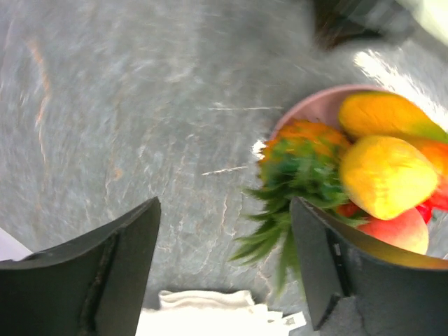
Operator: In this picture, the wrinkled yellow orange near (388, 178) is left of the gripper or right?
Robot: Right
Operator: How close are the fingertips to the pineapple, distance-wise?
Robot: 11.7 cm
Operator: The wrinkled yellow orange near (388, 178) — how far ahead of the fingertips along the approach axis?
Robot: 3.8 cm
